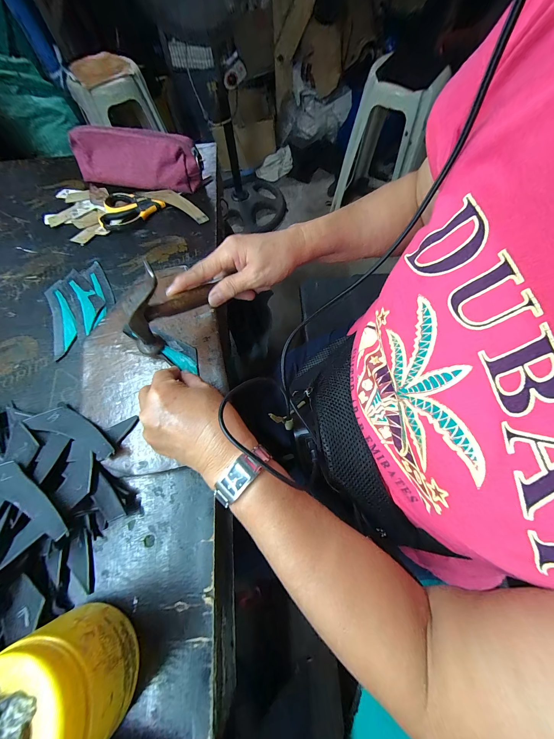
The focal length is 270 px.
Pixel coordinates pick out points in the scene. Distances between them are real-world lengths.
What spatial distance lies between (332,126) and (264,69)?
42.0 centimetres

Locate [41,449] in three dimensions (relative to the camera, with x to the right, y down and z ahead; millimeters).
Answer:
(-253, 86, 285)

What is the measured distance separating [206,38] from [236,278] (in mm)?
1191

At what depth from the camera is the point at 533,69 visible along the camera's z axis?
0.459 feet

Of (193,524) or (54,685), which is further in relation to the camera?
(193,524)

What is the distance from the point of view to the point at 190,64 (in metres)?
1.480

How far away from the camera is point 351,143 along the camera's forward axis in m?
1.072

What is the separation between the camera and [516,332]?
14.2 centimetres

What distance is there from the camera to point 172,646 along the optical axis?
235mm

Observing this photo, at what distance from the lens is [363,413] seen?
0.855 ft

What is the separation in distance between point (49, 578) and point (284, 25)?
1908 millimetres

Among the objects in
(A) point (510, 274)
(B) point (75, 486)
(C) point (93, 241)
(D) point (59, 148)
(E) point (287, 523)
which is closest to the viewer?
(A) point (510, 274)

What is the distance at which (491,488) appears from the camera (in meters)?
0.142

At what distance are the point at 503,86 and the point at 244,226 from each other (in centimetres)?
140.4

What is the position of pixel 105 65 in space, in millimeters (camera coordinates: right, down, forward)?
(-649, -1150, 1003)

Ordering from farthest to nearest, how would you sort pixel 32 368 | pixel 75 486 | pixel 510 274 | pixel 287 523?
pixel 32 368 → pixel 75 486 → pixel 287 523 → pixel 510 274

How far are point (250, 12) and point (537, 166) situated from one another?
5.520 ft

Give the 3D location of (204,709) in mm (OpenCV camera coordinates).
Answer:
(-59, 276, 216)

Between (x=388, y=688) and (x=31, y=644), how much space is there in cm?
23.7

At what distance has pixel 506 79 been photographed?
15.2 centimetres

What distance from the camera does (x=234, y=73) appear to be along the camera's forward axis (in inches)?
36.50

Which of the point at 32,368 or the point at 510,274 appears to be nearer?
the point at 510,274

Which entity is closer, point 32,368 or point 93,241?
point 32,368
